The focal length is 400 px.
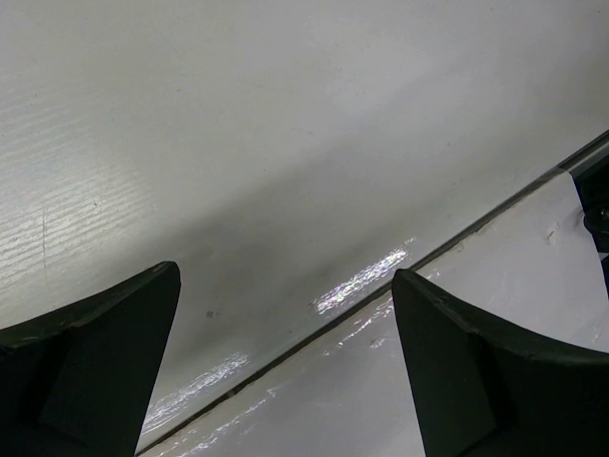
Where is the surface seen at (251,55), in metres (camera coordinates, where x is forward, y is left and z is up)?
(0.233, 0.031, 0.103)

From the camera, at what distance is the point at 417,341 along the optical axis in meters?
0.119

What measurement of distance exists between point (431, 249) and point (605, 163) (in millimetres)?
191

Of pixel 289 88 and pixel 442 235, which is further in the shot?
pixel 442 235

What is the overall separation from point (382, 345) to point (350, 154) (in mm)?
126

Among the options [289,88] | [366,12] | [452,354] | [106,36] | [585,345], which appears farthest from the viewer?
[585,345]

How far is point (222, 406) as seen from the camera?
0.221 metres

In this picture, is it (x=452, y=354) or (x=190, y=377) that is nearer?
(x=452, y=354)

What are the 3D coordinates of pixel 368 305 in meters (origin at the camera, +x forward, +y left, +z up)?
(0.258, -0.042, -0.050)

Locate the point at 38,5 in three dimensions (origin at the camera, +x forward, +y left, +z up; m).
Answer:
(0.194, 0.133, 0.111)

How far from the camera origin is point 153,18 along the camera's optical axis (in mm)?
213

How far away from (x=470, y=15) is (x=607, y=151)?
175mm

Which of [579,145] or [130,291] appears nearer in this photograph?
[130,291]

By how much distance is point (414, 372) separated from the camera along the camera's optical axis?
0.122 meters

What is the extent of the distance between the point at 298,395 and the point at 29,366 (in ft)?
0.625

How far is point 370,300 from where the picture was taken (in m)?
0.259

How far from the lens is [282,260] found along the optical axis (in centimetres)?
23.8

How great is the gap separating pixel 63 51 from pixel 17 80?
26 millimetres

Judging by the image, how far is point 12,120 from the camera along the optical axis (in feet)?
0.620

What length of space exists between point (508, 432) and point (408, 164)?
222mm

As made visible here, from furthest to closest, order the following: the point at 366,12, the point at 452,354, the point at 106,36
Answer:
the point at 366,12 → the point at 106,36 → the point at 452,354

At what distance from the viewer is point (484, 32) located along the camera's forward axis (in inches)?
11.79

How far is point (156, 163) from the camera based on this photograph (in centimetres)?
21.3
